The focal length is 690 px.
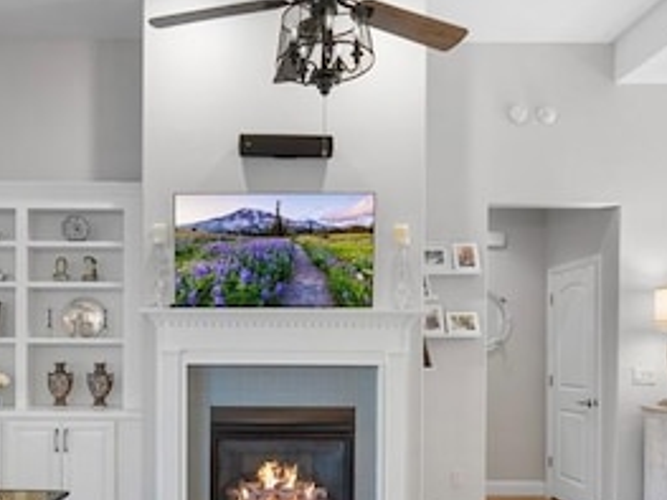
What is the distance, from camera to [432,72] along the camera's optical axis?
5.31 metres

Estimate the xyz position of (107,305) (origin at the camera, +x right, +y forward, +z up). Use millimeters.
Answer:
(-1590, 4638, -395)

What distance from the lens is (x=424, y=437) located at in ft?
16.3

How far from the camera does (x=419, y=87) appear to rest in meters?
4.60

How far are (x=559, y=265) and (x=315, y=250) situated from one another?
2.82 m

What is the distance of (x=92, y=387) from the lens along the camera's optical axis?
437 cm

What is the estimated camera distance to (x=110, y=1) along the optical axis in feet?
14.7

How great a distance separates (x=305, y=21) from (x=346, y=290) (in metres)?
1.93

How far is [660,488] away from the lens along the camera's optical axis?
194 inches

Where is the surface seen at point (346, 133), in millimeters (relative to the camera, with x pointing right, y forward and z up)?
(42, 4492, 686)

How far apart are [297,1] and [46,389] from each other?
317 centimetres

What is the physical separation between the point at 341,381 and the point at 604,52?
3122 millimetres

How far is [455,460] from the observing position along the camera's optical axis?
4955mm

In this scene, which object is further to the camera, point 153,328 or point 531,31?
point 531,31

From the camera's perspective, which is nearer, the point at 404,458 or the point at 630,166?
the point at 404,458

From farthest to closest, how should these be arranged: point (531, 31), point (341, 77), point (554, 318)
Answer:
point (554, 318) > point (531, 31) > point (341, 77)

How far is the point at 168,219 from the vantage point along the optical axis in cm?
424

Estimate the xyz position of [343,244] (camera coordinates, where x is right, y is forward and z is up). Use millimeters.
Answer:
(34, 4323, 5)

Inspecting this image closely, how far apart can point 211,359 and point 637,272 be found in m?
3.19

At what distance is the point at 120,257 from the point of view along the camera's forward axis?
185 inches

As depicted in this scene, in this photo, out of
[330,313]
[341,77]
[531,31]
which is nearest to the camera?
[341,77]

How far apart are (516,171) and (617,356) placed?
153 centimetres

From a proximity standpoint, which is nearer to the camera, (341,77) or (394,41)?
(341,77)
